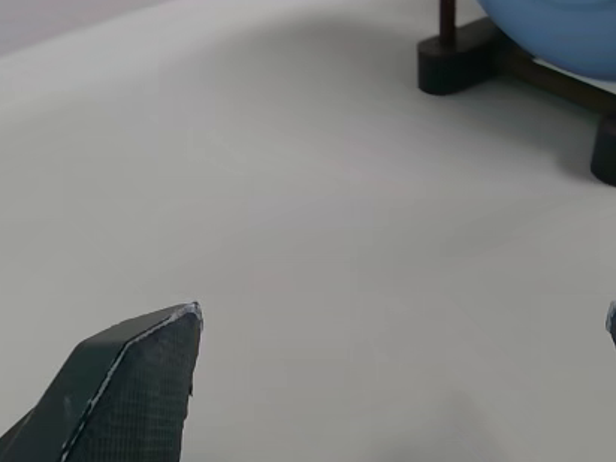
(1) depth from camera for the spot at pixel [156, 417]
[inches] No need to be exact. Answer in JSON.
Solution: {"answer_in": 3}
(2) Tell me the distance from the viewpoint to the spot at pixel [423, 72]. [inches] No need to be exact. Answer in JSON.
Solution: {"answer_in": 11}
(3) What depth does the camera see the spot at pixel [133, 453] at, in inches? No need to be exact. Answer in JSON.
Solution: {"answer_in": 3}
